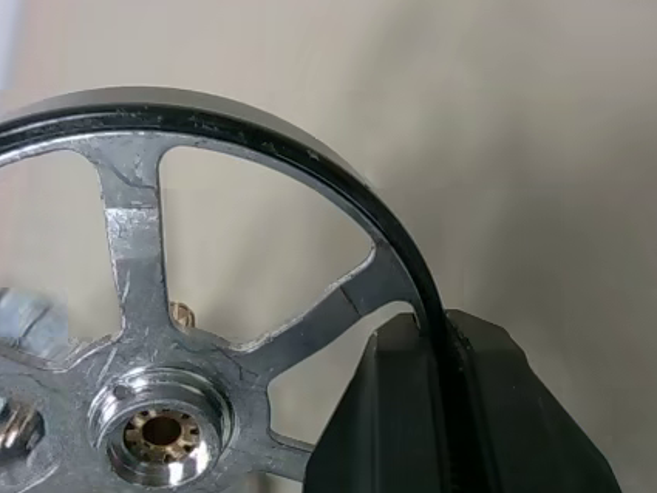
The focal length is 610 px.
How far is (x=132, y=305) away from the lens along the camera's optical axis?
0.08 metres

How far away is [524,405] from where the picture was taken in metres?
0.07

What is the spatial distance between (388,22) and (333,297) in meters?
0.09

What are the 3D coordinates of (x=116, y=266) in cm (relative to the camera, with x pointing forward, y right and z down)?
(8.0, -2.7, 0.3)

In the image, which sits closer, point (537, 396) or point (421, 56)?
point (537, 396)

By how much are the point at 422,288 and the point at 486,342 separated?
1.2cm

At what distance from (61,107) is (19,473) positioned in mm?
53

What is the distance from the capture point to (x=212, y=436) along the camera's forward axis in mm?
88

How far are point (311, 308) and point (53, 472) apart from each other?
43 millimetres

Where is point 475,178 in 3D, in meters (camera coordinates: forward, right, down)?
(0.127, 0.031, -0.014)

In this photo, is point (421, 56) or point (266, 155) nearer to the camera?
point (266, 155)

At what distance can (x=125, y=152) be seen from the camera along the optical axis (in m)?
0.07

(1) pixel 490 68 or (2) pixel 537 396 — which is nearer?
(2) pixel 537 396

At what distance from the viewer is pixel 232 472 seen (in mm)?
91

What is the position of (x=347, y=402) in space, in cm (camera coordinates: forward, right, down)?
(7.2, 0.2, 1.9)

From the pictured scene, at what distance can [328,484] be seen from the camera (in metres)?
0.06

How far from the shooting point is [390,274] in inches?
3.28

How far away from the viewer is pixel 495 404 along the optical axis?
68 mm

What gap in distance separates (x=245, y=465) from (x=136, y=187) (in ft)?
0.14

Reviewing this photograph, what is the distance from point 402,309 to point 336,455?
1.04 inches

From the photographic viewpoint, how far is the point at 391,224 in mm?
80
